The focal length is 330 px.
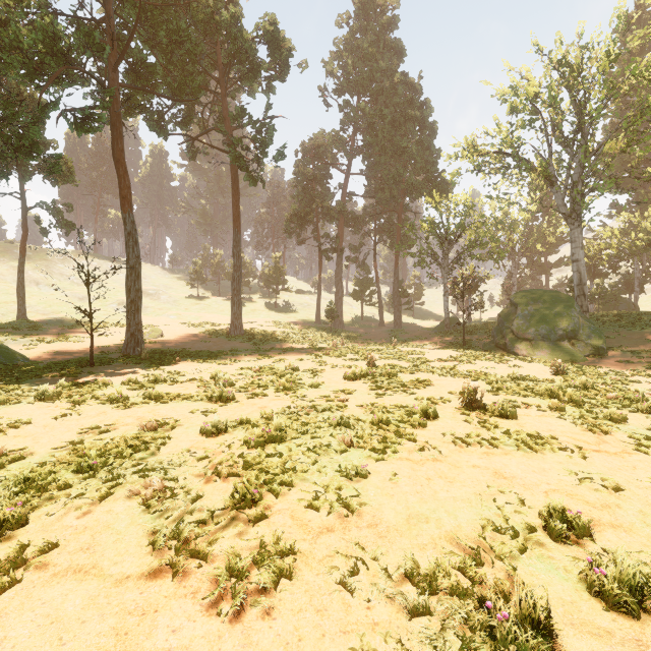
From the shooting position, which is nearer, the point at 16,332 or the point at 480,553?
the point at 480,553

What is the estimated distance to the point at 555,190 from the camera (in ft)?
85.8

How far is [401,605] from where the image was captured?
3.15 meters

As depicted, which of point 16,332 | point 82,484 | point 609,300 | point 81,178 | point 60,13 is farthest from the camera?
point 81,178

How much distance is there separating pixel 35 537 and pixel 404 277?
74.3 m

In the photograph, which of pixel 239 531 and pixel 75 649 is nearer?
pixel 75 649

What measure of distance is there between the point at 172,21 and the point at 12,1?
8.76m

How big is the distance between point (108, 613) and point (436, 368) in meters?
14.3

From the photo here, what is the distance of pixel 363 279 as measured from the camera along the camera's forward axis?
48.2m

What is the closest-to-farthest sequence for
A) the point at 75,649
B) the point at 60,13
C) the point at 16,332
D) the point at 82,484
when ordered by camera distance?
the point at 75,649
the point at 82,484
the point at 60,13
the point at 16,332

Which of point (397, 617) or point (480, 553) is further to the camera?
point (480, 553)

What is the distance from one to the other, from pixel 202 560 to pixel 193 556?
0.43 ft

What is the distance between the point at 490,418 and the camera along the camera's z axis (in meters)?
8.55

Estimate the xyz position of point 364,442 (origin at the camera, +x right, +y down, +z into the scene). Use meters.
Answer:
(0.81, 2.43, 6.74)

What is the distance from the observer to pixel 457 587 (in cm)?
329

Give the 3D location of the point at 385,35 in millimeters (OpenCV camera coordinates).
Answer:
(7312, -35688, 40000)

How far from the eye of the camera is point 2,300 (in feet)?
117

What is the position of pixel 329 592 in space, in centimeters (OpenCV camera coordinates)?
(4, 271, 330)

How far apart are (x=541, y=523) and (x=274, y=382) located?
8.74 meters

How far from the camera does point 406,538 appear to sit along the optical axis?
407 cm

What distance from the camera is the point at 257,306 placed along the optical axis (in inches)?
1971

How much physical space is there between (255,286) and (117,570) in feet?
249

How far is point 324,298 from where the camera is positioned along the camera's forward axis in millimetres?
65500
